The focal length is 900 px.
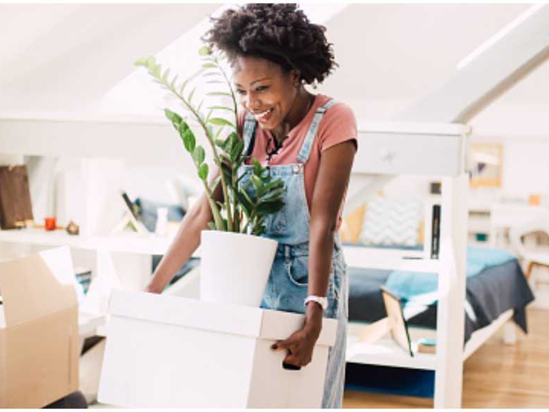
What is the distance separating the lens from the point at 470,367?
451cm

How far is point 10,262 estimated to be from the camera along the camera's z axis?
2.16 metres

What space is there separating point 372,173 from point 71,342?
1.25 meters

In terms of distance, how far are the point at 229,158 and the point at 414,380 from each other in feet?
7.66

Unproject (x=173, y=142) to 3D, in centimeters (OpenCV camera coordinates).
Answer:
(-37, -23, 331)

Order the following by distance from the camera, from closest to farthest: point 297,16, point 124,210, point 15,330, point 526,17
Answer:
1. point 297,16
2. point 15,330
3. point 526,17
4. point 124,210

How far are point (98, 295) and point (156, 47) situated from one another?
1.05 metres

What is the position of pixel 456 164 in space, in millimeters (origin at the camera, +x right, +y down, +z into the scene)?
(610, -140, 3015)

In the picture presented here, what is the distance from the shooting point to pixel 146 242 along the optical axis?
3435mm

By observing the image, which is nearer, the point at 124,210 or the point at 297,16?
the point at 297,16

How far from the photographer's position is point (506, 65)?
3071 millimetres

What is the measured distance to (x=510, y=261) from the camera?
4.97 meters

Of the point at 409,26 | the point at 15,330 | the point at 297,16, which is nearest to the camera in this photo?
the point at 297,16

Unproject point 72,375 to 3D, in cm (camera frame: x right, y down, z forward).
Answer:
(-53, 45, 238)

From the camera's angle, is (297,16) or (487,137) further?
(487,137)

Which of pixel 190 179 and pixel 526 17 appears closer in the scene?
pixel 526 17

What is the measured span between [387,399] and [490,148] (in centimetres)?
299

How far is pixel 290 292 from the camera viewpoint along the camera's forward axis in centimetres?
178

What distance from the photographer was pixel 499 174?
251 inches

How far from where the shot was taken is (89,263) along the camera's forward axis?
3987 millimetres

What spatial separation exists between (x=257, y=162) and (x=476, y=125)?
476 centimetres

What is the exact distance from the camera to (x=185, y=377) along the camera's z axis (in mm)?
1629

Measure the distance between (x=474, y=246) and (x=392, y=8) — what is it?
154 centimetres
